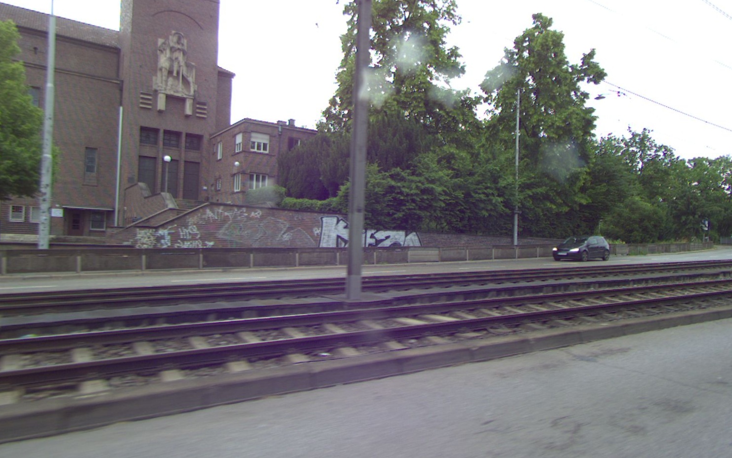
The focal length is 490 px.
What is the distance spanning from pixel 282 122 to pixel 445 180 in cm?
1592

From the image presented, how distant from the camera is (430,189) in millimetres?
27518

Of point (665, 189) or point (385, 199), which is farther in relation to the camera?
point (665, 189)

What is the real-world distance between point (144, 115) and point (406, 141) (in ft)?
79.9

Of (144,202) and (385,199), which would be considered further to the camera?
(144,202)

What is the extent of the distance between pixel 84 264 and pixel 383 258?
12931 millimetres

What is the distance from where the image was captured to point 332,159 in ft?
94.3

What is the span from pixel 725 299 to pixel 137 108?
41.2 m

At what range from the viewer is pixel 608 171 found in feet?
124

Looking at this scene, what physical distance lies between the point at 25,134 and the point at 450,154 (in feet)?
77.3

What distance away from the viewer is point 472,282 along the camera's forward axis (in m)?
10.9

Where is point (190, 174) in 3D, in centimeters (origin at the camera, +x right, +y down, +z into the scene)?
(-1592, -476, 4311)

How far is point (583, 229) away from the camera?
37.7 m

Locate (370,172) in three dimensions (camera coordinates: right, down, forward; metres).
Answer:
(0.23, -2.90, 25.98)

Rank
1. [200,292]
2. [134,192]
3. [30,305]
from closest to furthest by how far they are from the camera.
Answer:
[30,305]
[200,292]
[134,192]

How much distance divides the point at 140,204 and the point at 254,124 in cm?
1020

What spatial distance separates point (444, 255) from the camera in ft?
87.4

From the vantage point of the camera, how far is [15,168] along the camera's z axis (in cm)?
2232

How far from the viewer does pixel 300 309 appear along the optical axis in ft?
26.6

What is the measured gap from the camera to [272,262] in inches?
816

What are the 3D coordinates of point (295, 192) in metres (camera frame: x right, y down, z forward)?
(-5.01, -2.46, 34.22)

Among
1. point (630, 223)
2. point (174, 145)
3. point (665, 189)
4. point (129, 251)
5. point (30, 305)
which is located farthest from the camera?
point (665, 189)
